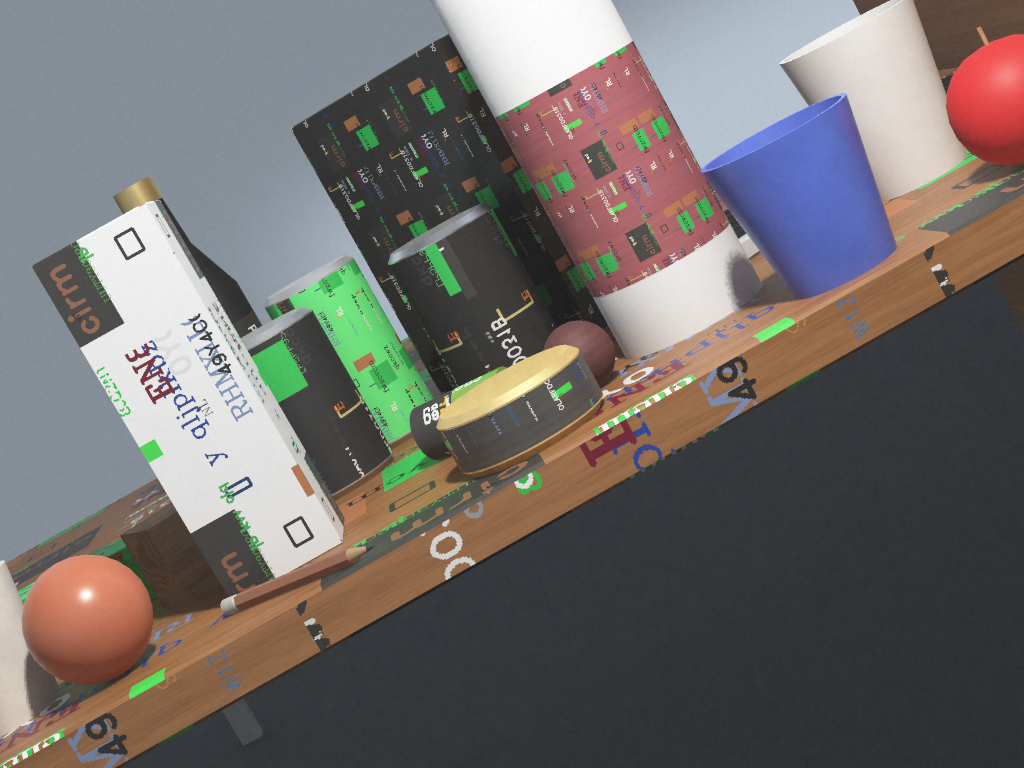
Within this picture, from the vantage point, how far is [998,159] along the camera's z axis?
0.979 meters

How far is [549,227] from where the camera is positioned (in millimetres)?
1208

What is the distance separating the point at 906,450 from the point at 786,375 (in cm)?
295.6

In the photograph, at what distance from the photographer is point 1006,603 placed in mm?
2827

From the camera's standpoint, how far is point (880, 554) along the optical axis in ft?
10.878

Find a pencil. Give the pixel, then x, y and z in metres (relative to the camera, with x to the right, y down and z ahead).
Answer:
(293, 579), at (-0.110, 0.098, 0.945)

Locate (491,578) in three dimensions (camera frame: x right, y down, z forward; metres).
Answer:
(-0.050, 0.476, 4.603)

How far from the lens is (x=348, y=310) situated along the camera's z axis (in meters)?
1.195

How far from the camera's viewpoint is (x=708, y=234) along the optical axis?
103.2 centimetres

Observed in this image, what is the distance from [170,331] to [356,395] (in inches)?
7.77

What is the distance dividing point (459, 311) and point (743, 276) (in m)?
0.195

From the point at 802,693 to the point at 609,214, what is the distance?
6.614ft

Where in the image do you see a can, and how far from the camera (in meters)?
[520,411], 0.942 meters

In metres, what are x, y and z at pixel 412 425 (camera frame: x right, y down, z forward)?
(-0.056, 0.024, 1.067)

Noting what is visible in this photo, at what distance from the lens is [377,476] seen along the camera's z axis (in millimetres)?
1140

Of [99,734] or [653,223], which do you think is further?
[653,223]

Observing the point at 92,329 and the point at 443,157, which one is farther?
the point at 443,157

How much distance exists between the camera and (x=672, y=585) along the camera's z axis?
12.408ft
